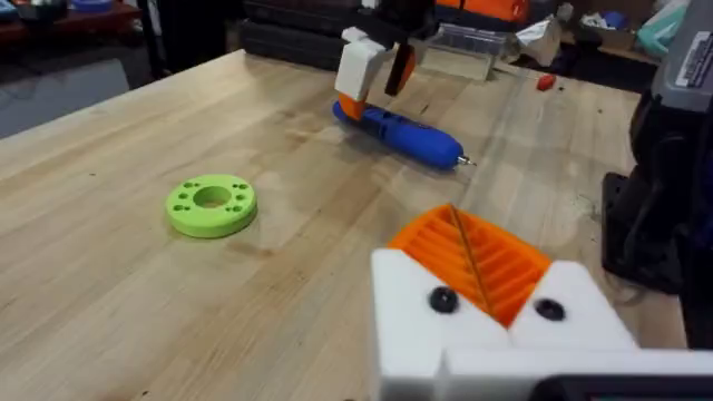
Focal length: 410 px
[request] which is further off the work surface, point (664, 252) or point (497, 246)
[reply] Point (497, 246) is higher.
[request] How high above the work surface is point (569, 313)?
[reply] It's 20.3 cm up.
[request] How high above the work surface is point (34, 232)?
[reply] Its height is 0.0 cm.
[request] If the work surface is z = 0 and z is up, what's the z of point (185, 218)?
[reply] Its height is 1.9 cm.
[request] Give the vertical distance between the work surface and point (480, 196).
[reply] It's 0.0 cm up.
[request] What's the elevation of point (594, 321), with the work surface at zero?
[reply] It's 20.4 cm up.
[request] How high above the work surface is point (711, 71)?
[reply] It's 19.1 cm up.
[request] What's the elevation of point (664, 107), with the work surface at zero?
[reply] Its height is 15.6 cm.
